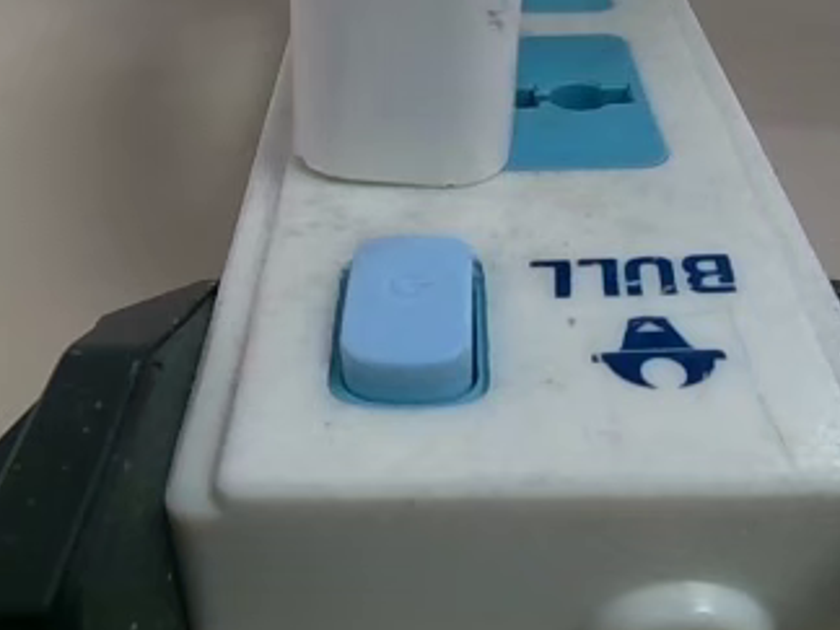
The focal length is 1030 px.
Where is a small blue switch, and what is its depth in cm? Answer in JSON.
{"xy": [405, 348], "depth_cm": 8.2}
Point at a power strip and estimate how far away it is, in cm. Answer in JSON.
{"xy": [670, 460], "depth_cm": 7.6}
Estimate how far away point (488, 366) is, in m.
0.085
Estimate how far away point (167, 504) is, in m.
0.076
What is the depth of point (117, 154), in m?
0.179
